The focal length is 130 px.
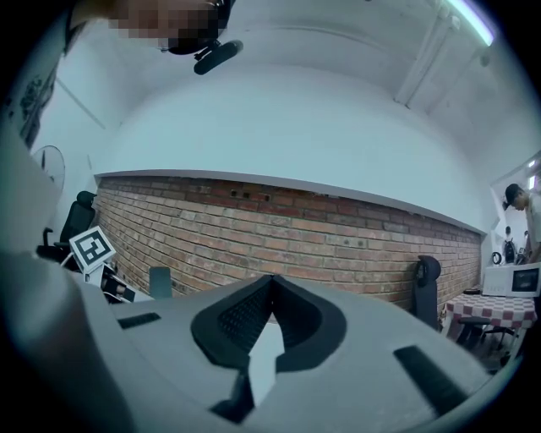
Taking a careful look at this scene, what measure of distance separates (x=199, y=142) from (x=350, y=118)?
39.08 inches

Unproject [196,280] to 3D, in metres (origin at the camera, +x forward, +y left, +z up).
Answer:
(0.575, 0.398, -0.354)

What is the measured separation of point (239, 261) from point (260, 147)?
588mm

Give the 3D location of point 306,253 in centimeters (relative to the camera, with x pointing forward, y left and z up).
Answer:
(59.2, -16.8, -19.3)

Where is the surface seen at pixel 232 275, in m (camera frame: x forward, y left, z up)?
(0.579, 0.196, -0.305)

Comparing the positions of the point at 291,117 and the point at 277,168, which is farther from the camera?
the point at 291,117

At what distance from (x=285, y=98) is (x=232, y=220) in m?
0.935

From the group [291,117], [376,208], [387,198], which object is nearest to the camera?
[387,198]

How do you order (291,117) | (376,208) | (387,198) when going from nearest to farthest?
(387,198), (376,208), (291,117)

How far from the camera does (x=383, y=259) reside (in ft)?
1.793

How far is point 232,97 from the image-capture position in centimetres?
79.8

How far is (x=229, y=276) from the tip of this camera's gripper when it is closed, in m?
0.575

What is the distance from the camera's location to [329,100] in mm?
731

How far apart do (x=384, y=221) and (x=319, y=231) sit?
16.27 inches

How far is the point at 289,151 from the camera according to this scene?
59.8 cm

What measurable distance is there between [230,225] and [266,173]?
0.324 m

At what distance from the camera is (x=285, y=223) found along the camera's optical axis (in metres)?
0.641

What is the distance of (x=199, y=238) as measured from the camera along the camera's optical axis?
2.100 ft

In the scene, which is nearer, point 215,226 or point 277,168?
point 277,168

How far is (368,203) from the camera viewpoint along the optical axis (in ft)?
2.084

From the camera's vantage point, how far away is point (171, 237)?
651 mm

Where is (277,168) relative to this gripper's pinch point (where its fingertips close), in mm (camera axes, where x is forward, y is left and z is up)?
(466, -35, 261)

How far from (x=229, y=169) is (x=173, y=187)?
0.500 meters

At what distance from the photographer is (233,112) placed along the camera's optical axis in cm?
73.0

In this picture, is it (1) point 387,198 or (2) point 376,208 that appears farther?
(2) point 376,208

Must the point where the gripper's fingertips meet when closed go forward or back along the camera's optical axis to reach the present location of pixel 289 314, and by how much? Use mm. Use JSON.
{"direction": "back", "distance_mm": 27}

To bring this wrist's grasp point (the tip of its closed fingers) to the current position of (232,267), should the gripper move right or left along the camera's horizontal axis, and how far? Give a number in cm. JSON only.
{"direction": "left", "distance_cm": 18.5}
